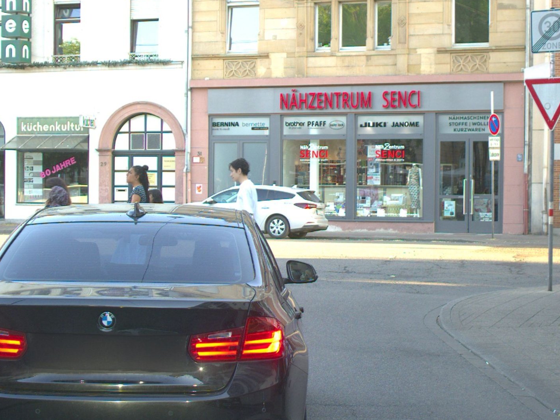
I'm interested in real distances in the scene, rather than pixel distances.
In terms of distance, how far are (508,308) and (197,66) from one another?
2749 cm

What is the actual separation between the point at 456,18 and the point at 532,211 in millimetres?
6054

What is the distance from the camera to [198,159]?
42.4m

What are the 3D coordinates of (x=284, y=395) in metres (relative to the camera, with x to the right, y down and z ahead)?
(0.02, 0.79, 5.79)

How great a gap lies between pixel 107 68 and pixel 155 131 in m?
2.60

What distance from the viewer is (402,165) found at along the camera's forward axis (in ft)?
142

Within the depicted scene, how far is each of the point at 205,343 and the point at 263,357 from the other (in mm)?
328

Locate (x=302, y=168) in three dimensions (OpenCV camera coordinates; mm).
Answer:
(708, -1313, 42993)

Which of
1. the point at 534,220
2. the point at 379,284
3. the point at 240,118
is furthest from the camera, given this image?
the point at 240,118

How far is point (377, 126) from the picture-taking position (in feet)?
135

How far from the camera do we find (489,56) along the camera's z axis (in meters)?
39.2

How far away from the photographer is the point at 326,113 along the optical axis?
135 ft

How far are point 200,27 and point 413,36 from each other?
22.8 ft

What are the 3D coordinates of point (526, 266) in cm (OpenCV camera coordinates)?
(440, 99, 2418)

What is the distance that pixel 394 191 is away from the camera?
137 ft

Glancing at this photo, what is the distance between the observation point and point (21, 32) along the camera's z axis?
143 ft

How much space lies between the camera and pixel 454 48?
130ft

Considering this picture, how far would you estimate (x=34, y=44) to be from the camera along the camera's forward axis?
43.6 m

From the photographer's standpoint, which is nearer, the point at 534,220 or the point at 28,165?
the point at 534,220

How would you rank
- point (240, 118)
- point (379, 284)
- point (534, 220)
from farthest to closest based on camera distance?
point (240, 118) > point (534, 220) > point (379, 284)

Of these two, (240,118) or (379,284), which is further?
(240,118)

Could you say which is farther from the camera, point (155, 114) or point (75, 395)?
point (155, 114)

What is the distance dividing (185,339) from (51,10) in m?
39.9
